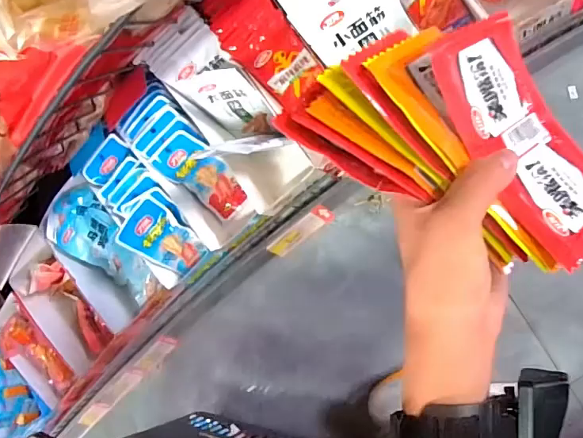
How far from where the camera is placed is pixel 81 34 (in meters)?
0.280

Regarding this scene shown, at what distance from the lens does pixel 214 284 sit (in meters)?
0.674

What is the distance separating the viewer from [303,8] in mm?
471

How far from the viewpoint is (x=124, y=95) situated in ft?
1.797

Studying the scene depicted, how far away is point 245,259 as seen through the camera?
25.83 inches

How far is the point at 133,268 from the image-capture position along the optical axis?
0.693 meters

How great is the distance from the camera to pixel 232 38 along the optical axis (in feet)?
1.669

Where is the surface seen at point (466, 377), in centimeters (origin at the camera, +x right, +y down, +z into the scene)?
(8.8, 8.2, 22.8)

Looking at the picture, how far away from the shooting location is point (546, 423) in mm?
221

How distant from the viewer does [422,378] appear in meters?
0.228
